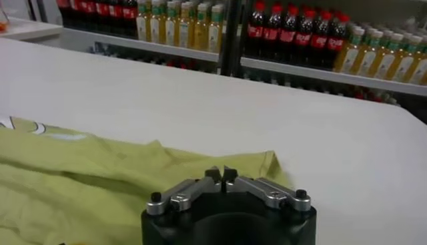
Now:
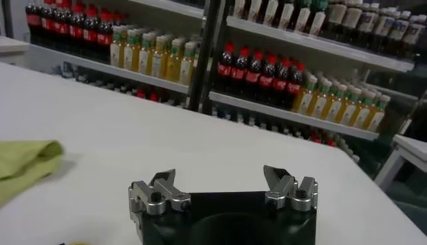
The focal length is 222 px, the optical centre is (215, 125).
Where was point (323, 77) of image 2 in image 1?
[371, 28]
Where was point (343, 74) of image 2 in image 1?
[395, 21]
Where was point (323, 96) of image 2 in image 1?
[372, 49]
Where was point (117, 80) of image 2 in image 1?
[146, 55]
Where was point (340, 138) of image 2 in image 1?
[390, 97]
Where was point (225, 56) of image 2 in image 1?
[255, 16]
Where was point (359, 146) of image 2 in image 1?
[413, 105]
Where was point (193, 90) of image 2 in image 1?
[224, 58]
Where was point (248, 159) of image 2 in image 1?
[293, 122]
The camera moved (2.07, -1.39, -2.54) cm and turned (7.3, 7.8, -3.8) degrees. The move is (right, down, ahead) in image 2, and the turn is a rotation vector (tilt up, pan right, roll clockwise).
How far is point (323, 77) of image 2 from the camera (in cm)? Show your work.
Match in image 1: (371, 28)
Lens distortion: small
Without the rotation = (371, 28) rotated by (-7.3, -7.8, 3.8) degrees = (329, 74)
Shift in x = 329 - 323 = 6 px, too small to triangulate
Depth ≈ 114.2 cm
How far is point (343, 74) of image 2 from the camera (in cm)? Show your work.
Match in image 1: (395, 21)
Lens distortion: small
Without the rotation = (395, 21) rotated by (-7.3, -7.8, 3.8) degrees = (348, 71)
Shift in x = 348 - 343 = 5 px, too small to triangulate
Depth ≈ 136.3 cm
